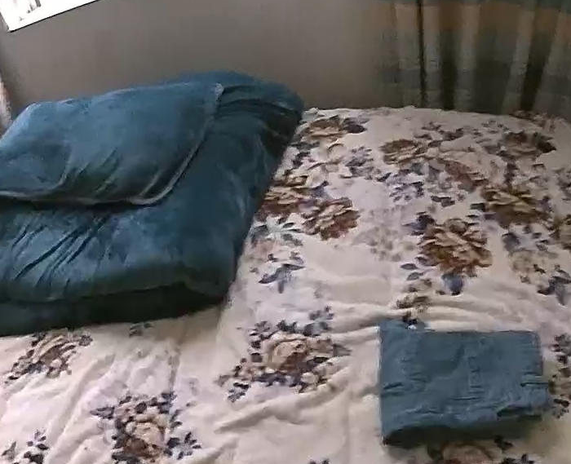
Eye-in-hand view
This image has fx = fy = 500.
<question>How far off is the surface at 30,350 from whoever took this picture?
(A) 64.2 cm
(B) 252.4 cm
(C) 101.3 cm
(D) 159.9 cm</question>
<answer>(C) 101.3 cm</answer>
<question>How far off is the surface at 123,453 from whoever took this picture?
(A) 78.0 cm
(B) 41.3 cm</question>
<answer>(A) 78.0 cm</answer>
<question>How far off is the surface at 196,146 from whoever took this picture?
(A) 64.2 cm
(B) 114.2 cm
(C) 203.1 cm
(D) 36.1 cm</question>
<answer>(B) 114.2 cm</answer>
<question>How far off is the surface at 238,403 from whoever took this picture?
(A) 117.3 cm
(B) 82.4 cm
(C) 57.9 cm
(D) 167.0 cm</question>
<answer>(B) 82.4 cm</answer>
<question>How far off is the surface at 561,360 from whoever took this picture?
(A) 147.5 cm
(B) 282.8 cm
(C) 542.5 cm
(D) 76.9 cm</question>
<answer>(D) 76.9 cm</answer>
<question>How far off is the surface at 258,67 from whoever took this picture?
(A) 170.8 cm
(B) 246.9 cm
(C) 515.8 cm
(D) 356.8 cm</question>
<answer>(A) 170.8 cm</answer>
